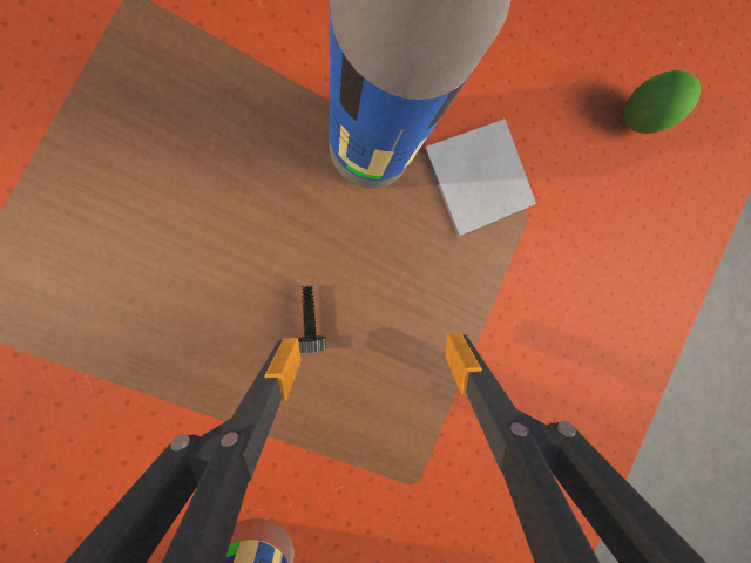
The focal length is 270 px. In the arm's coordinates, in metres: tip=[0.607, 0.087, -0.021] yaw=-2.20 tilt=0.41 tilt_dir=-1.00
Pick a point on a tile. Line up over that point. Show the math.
Tile: at (480, 176)
Spot straight below the gripper: (361, 331)
Error right in the image ≈ 0.089 m
Error up in the image ≈ 0.108 m
Image right, in the arm's axes = (cos(yaw), sin(yaw)) = (cos(-2.20), sin(-2.20)) = (-0.589, -0.808)
Image up, in the arm's axes = (-sin(yaw), cos(yaw)) = (0.808, -0.589)
Move = error right * image right + error up * image up = 0.089 * (-0.589, -0.808) + 0.108 * (0.808, -0.589) = (0.035, -0.136) m
New position = tip + move = (0.607, 0.087) + (0.035, -0.136) = (0.642, -0.049) m
Length of the move = sqrt(0.035^2 + (-0.136)^2) = 0.140 m
Lined up to begin with (within 0.02 m)? 0.140 >= 0.02, so no
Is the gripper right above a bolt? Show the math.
Bolt: at (310, 339)
Spot straight below the gripper: (361, 331)
Error right in the image ≈ -0.033 m
Error up in the image ≈ -0.001 m
Image right, in the arm's axes = (cos(yaw), sin(yaw)) = (cos(-2.20), sin(-2.20)) = (-0.589, -0.808)
Image up, in the arm's axes = (-sin(yaw), cos(yaw)) = (0.808, -0.589)
Move = error right * image right + error up * image up = -0.033 * (-0.589, -0.808) + (-0.001) * (0.808, -0.589) = (0.019, 0.027) m
New position = tip + move = (0.607, 0.087) + (0.019, 0.027) = (0.626, 0.114) m
Length of the move = sqrt(0.019^2 + 0.027^2) = 0.033 m
Lined up (within 0.02 m)? 0.033 >= 0.02, so no
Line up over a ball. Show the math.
Ball: at (662, 101)
Spot straight below the gripper: (361, 331)
Error right in the image ≈ 0.213 m
Error up in the image ≈ 0.155 m
Image right, in the arm's axes = (cos(yaw), sin(yaw)) = (cos(-2.20), sin(-2.20)) = (-0.589, -0.808)
Image up, in the arm's axes = (-sin(yaw), cos(yaw)) = (0.808, -0.589)
Move = error right * image right + error up * image up = 0.213 * (-0.589, -0.808) + 0.155 * (0.808, -0.589) = (0.000, -0.263) m
New position = tip + move = (0.607, 0.087) + (0.000, -0.263) = (0.607, -0.176) m
Length of the move = sqrt(0.000^2 + (-0.263)^2) = 0.263 m
Lined up to begin with (within 0.02 m)? 0.263 >= 0.02, so no
